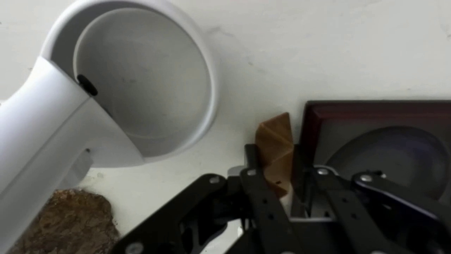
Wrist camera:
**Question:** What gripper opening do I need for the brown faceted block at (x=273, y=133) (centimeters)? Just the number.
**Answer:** 2.0

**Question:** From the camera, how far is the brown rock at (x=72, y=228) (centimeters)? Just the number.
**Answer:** 19.2

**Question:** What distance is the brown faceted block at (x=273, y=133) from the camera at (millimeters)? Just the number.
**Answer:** 153

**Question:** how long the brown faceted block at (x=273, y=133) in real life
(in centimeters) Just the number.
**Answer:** 4.9

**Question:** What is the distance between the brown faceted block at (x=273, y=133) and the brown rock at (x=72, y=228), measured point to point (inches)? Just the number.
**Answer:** 6.4

